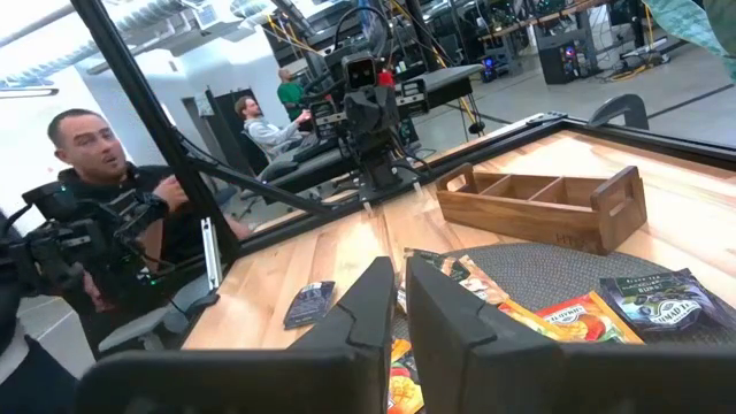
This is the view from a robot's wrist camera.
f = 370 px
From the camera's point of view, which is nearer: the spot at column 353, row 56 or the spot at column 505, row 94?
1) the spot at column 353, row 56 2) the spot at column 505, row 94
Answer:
1
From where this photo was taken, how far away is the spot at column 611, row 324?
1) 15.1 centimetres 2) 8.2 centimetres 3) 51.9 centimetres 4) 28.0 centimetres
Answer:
4
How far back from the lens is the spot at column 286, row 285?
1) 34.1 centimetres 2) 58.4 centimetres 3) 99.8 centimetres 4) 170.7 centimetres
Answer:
2
